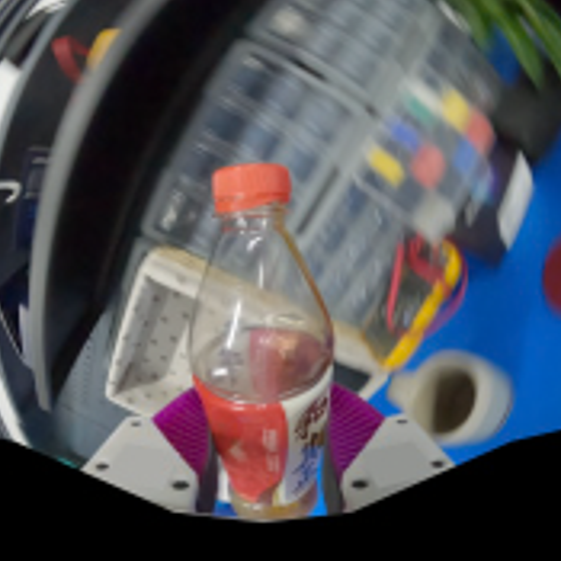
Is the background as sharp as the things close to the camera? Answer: No, the background is noticeably blurrier than the things close to the camera.
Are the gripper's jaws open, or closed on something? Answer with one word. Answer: Closed
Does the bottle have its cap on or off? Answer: The bottle has its orange-red cap on.
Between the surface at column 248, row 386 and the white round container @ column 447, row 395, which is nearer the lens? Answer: the surface at column 248, row 386
